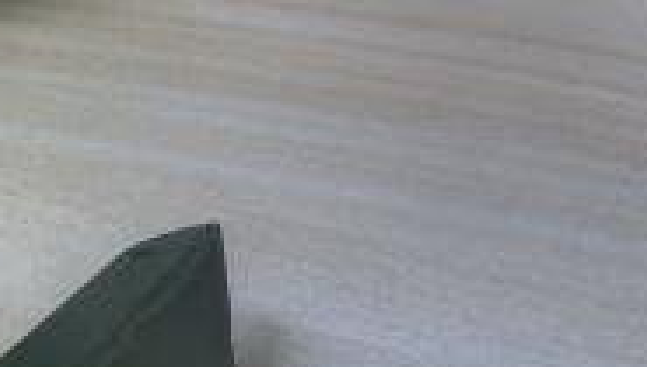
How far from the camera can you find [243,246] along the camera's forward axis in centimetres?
11.7

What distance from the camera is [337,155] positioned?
12.2 cm

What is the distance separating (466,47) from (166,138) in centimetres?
5.2

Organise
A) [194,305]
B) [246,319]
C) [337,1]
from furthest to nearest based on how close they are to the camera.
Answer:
[337,1]
[246,319]
[194,305]

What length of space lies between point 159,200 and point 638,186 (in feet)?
0.24

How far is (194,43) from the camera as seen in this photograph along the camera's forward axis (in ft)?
0.45

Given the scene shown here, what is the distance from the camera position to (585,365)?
10.0 centimetres

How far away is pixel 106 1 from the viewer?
0.14 m

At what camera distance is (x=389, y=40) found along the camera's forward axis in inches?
5.20

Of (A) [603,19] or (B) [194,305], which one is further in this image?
(A) [603,19]

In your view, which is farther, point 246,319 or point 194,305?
point 246,319

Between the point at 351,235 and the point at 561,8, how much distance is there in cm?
5.6

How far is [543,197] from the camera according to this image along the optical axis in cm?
11.4

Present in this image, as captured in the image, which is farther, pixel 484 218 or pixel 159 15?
pixel 159 15

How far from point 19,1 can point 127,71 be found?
2.7 centimetres

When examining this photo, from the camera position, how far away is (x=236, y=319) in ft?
0.36

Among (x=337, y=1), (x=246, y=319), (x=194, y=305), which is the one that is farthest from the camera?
(x=337, y=1)

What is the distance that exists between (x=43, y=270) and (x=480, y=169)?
0.219 feet

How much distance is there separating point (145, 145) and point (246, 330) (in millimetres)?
36

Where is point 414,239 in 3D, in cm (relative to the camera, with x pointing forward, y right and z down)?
(11.3, 1.4, 0.8)

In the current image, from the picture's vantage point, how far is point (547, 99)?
122mm

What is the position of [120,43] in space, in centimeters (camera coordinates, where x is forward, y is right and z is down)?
(13.9, -3.4, -2.4)

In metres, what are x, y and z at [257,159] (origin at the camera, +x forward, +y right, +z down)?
(0.124, -0.010, -0.004)
